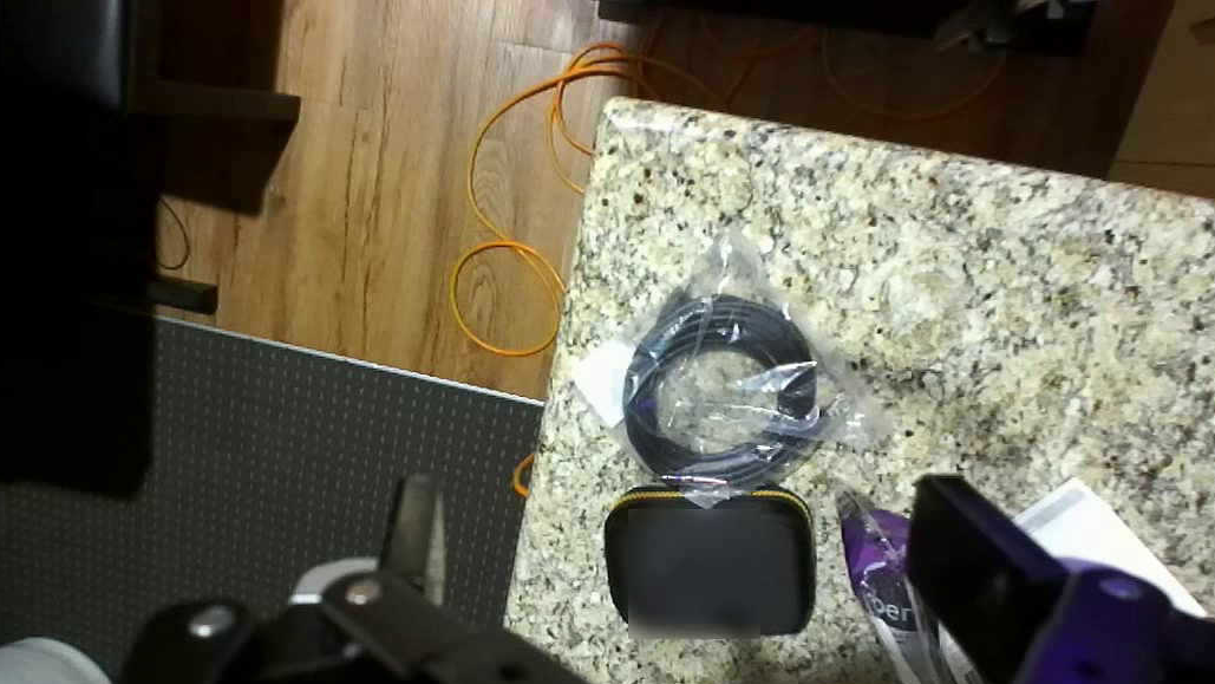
the black case @ [711, 565] measured length	0.138m
the black coil @ [722, 323] camera depth	0.554m
the black coil @ [722, 323] → the black case @ [711, 565] length	0.161m
